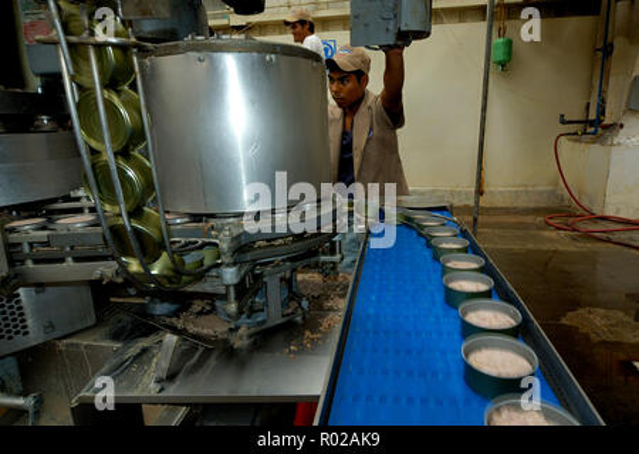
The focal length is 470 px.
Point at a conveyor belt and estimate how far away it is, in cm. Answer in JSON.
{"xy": [402, 348], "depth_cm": 77.6}
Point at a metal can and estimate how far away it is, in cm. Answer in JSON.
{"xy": [128, 182], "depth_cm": 67.6}
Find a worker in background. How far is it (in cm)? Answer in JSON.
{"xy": [364, 128], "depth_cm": 185.7}
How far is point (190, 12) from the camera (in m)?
0.96
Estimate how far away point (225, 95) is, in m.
0.77
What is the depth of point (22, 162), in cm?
97.6
